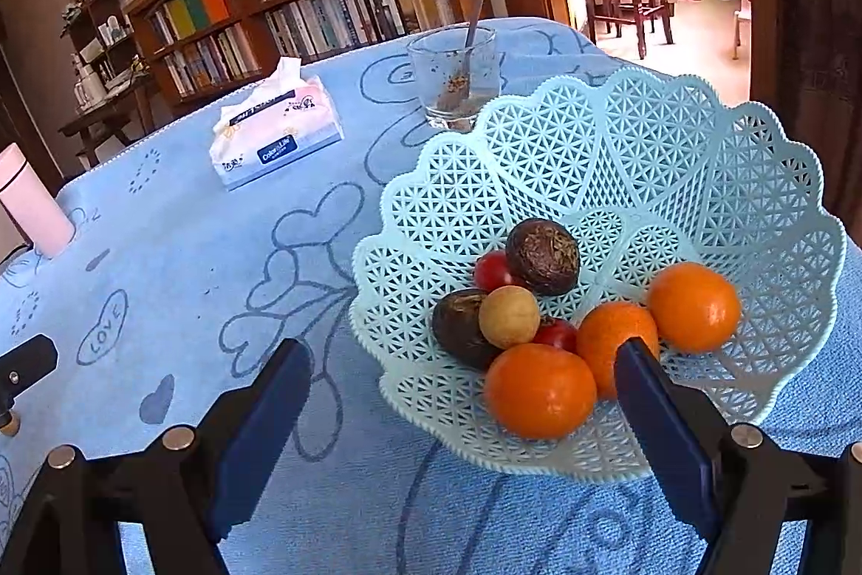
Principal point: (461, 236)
The camera defines the axes x forward, y left, z up. What's the position of the tissue pack relative to it in centimeters?
(38.8, 15.4, 9.6)
